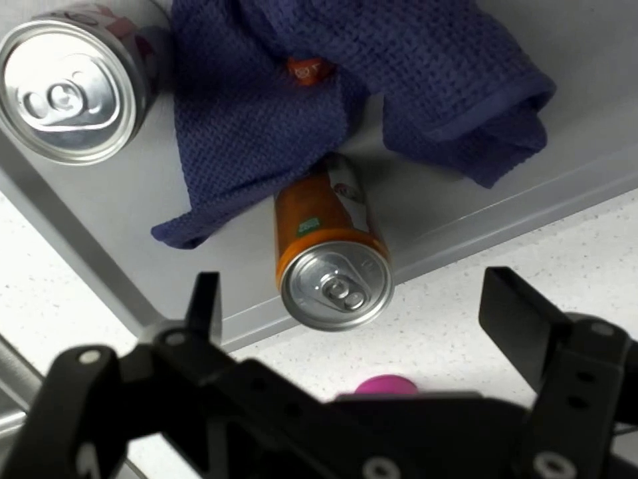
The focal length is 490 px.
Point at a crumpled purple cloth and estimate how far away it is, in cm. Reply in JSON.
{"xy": [256, 120], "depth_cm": 28.7}
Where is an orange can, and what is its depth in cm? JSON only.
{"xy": [323, 213], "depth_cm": 23.5}
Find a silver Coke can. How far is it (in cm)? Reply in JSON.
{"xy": [63, 94], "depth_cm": 18.1}
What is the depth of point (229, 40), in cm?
24.1
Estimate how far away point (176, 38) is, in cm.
25.2
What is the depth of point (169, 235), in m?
0.27
